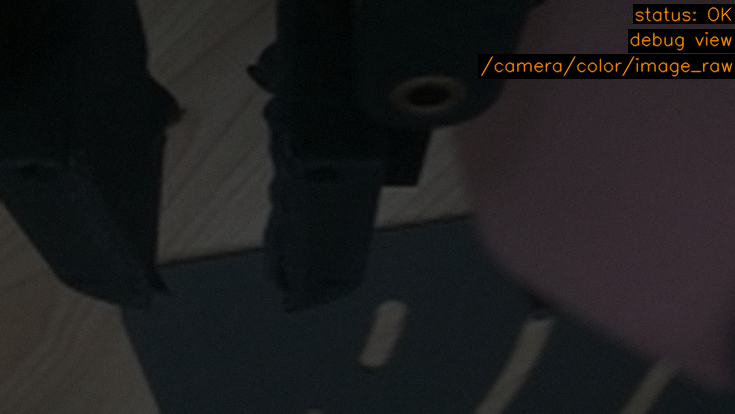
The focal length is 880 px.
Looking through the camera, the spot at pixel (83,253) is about 3.6 inches away.
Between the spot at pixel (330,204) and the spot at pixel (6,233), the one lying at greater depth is the spot at pixel (6,233).
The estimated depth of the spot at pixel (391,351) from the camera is 9.6 inches.
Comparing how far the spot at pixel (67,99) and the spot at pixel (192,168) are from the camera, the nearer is the spot at pixel (67,99).
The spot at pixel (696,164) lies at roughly 4.1 inches from the camera.
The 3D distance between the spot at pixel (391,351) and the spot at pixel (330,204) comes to 6.4 inches.
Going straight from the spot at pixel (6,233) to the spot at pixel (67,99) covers 6.1 inches.
